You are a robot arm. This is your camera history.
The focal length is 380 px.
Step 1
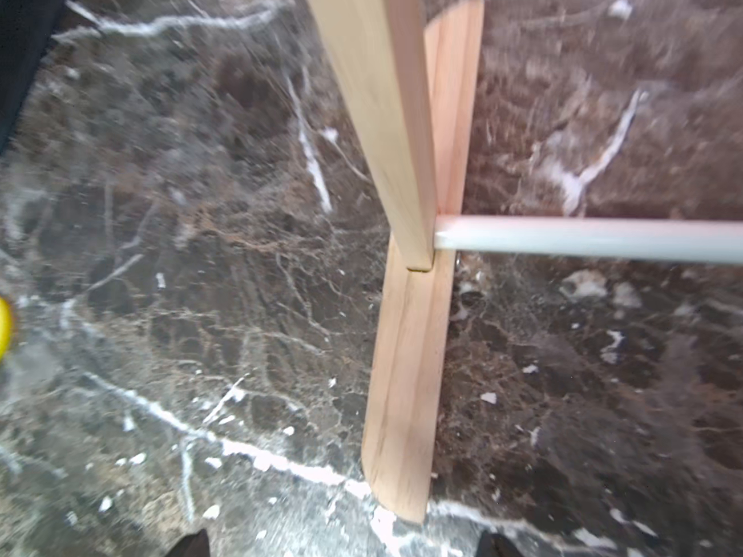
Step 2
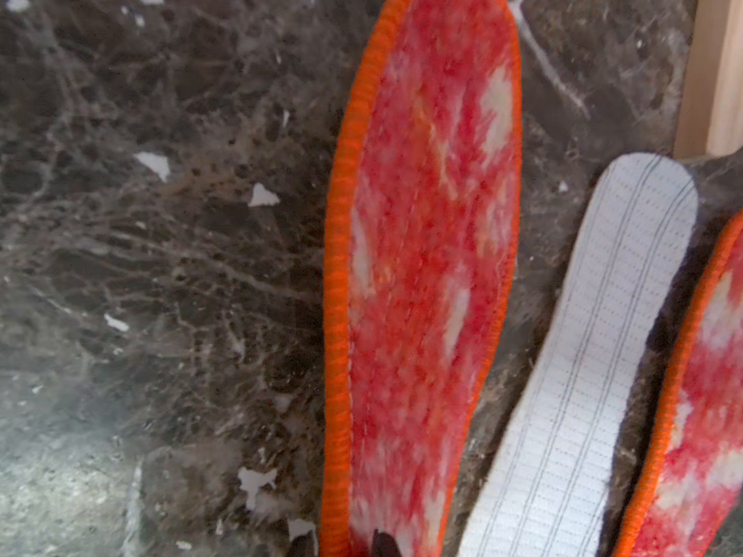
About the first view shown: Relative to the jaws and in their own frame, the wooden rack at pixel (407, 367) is 2.9 cm to the right, 0.1 cm up and 8.0 cm forward.
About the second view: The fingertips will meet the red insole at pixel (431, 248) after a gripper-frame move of 2.7 cm to the right, 5.8 cm up and 5.2 cm forward.
